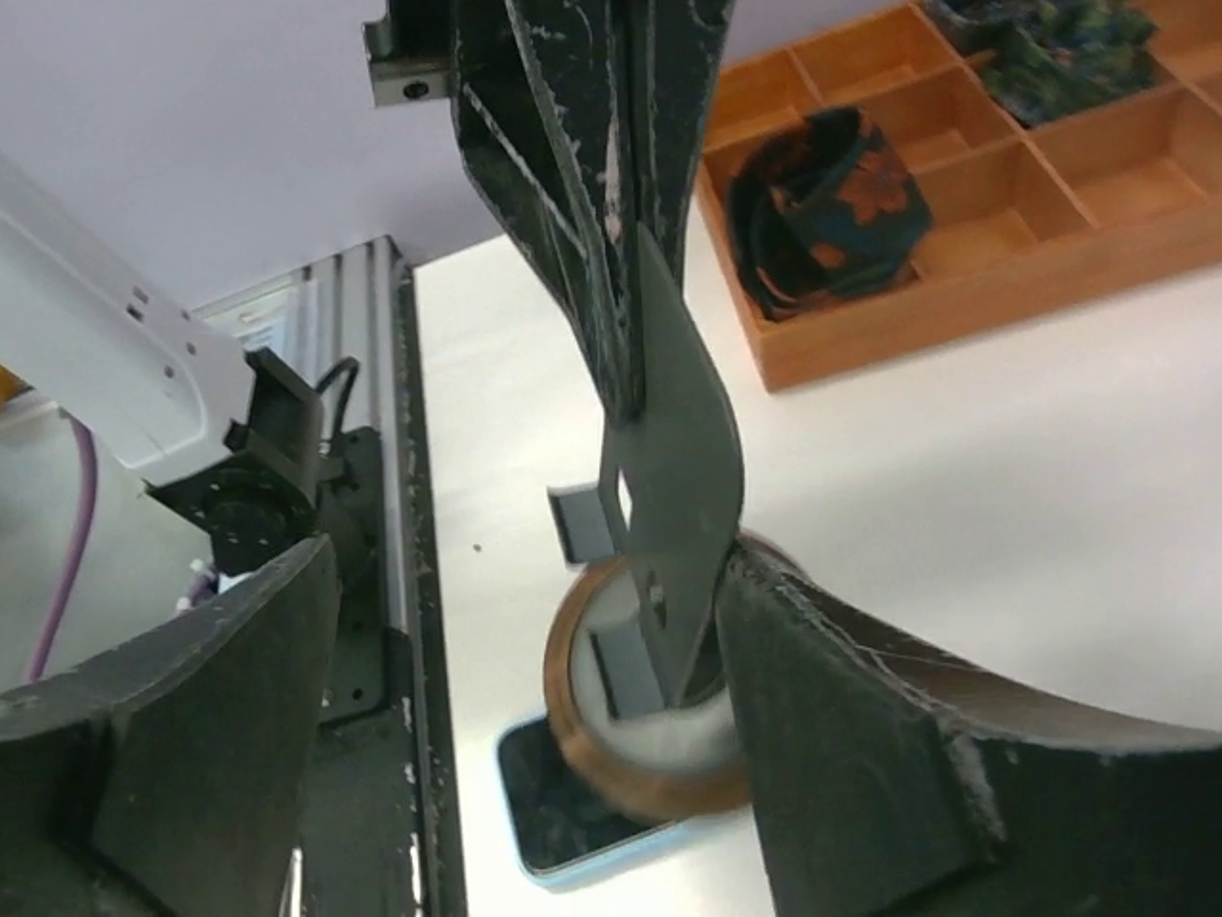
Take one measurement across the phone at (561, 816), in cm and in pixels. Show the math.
Actual size ≈ 7.0 cm
Edge pixels: (500, 766), (623, 867)
Size in pixels = √((623 − 500)² + (867 − 766)²) = 159 px
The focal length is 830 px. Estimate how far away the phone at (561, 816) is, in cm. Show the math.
Distance = focal length × actual size / size in pixels = 830 × 7.0 / 159 = 36.5 cm
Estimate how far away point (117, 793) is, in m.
0.07
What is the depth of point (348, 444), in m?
0.55
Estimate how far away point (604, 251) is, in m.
0.15
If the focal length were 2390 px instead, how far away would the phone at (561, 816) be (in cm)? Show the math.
Distance = focal length × actual size / size in pixels = 2390 × 7.0 / 159 = 105.2 cm
